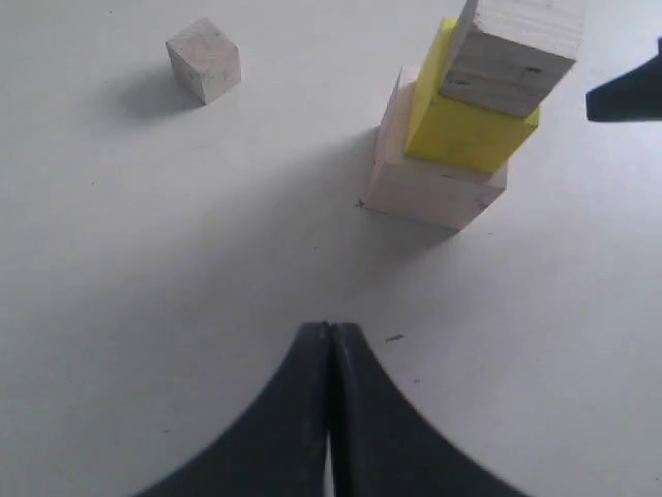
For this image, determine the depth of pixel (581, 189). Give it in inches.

Measured from the camera, pixel (581, 189) is 17 inches away.

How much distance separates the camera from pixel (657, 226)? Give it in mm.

Pixel (657, 226) has a depth from the camera of 425 millimeters.

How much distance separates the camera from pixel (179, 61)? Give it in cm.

Looking through the camera, pixel (179, 61) is about 39 centimeters away.

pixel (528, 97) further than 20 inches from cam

nope

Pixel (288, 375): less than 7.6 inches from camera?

yep

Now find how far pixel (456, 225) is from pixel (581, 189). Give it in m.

The segment joining pixel (581, 189) and pixel (456, 225) has a length of 0.12 meters.

